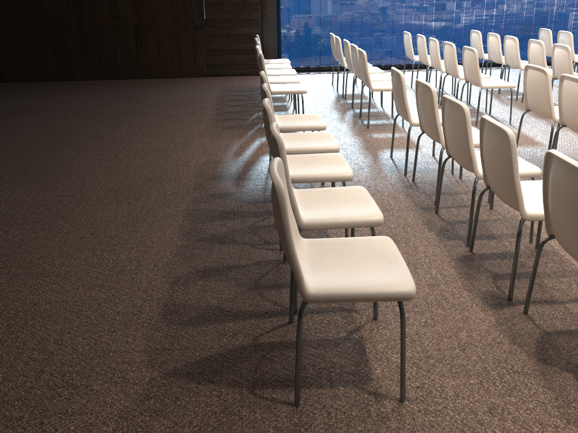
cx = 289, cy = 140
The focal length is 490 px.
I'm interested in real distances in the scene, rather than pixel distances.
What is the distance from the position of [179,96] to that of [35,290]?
5320 mm

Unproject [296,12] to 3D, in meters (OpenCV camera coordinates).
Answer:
(0.14, -2.47, 9.58)

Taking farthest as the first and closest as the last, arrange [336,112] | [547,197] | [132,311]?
[336,112] → [132,311] → [547,197]

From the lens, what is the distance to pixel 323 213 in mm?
2510

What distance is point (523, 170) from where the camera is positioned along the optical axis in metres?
3.02

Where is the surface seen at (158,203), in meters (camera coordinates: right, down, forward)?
(-1.00, 0.49, 3.80)

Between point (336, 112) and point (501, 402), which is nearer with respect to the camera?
point (501, 402)

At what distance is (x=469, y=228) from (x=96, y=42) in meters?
8.14

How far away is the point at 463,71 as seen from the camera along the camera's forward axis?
6.71 meters

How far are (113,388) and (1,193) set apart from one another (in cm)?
269

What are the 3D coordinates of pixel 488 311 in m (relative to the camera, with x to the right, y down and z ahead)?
(0.99, 0.85, 2.46)

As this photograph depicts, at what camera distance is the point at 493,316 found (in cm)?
242

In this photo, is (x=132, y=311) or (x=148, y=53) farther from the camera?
(x=148, y=53)

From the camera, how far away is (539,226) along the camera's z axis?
2.99 metres

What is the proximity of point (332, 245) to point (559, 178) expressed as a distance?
96 centimetres

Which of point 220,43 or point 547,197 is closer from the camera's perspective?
point 547,197

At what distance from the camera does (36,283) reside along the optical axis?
277 cm

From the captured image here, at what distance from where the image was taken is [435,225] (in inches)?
132

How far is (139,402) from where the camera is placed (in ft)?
6.39

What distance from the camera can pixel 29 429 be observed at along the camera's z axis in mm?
1834

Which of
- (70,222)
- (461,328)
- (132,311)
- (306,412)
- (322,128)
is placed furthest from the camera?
(322,128)

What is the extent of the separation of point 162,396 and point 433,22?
30.0 ft

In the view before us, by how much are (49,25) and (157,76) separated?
6.93 ft
